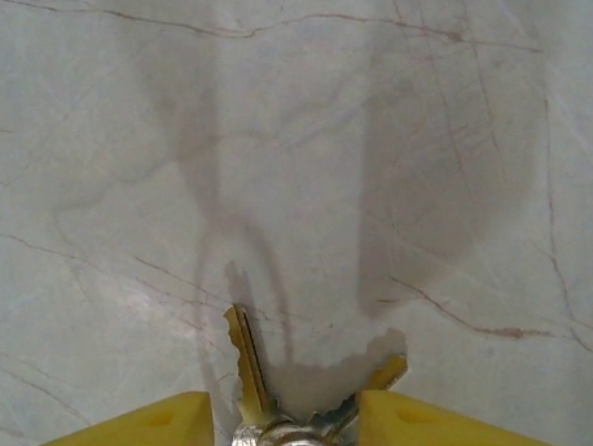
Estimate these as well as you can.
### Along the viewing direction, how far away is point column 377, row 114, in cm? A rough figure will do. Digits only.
9

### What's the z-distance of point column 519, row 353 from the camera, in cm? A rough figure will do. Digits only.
10

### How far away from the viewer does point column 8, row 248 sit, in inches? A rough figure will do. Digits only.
4

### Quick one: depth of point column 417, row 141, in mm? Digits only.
92

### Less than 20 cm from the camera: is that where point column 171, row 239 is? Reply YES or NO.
YES

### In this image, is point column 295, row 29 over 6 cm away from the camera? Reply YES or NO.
YES

